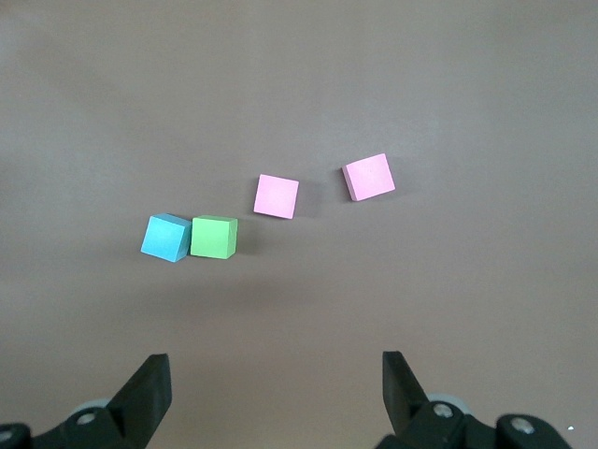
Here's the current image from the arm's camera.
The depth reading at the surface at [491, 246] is sixty-three centimetres.
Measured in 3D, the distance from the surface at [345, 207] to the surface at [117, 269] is forty-two centimetres.
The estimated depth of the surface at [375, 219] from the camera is sixty-three centimetres.
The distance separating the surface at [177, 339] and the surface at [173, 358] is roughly four centimetres.
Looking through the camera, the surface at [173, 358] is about sixty-six centimetres away.
